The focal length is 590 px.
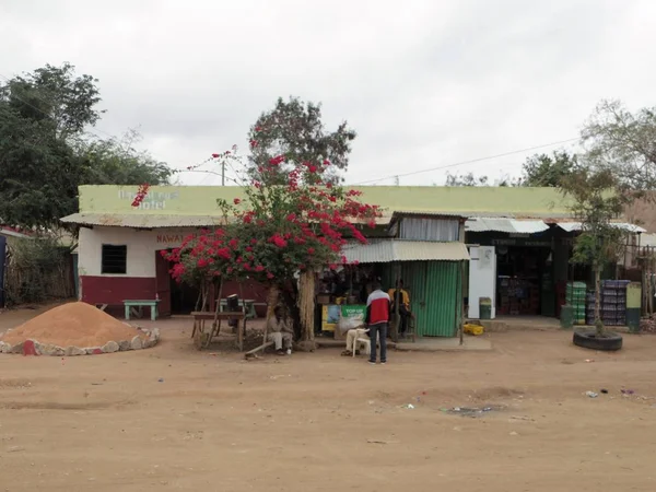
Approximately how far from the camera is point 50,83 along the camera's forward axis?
79.3 feet

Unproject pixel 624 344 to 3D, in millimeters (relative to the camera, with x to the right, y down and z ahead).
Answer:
(6857, 2286, 13742)

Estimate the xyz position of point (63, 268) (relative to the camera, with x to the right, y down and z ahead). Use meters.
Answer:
(-10.14, 0.86, 22.84)

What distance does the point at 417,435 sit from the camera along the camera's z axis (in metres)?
6.70

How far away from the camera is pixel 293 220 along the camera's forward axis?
12055 millimetres

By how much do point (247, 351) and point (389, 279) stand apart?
414 cm

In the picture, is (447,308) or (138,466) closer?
(138,466)

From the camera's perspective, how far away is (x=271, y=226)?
471 inches

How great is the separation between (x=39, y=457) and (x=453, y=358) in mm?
8393

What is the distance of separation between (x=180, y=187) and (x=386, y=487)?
1516 cm

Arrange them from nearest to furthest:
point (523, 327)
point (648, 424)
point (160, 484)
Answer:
point (160, 484) → point (648, 424) → point (523, 327)

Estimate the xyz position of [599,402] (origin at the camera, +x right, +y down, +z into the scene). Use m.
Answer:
(3.94, 2.28, 8.63)

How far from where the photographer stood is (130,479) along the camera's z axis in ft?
16.6

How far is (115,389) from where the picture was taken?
8.77 metres

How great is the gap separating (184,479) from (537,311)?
52.8ft

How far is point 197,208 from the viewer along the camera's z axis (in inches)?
738

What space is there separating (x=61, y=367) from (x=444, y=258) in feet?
25.7

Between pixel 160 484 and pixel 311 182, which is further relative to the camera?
pixel 311 182

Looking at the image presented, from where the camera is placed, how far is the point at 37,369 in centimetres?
1030

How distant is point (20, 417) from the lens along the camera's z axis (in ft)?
24.0

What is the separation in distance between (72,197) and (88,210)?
11.3 ft

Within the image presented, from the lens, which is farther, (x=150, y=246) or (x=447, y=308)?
(x=150, y=246)

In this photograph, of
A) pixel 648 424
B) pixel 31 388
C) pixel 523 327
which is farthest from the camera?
pixel 523 327
